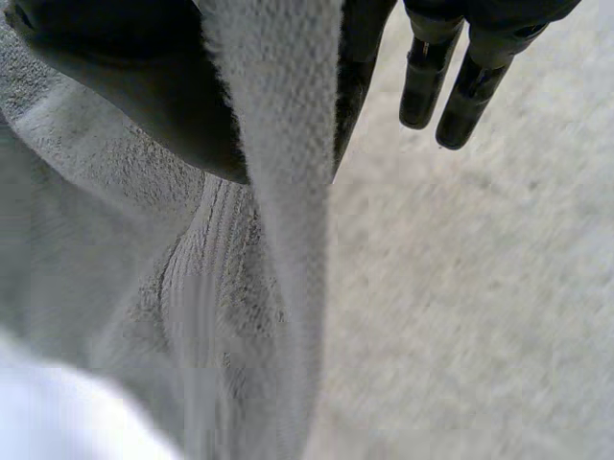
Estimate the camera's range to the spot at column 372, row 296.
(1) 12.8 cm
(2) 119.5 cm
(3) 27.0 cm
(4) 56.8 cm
4
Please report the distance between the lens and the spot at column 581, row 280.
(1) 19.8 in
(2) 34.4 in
1
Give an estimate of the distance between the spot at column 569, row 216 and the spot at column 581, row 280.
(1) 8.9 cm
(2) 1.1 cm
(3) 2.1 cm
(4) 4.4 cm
1
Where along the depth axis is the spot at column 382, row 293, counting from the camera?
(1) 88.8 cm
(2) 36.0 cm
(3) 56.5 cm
3
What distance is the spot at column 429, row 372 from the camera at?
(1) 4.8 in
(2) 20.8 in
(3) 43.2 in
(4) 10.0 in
2
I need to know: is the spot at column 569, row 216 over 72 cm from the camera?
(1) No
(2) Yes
1
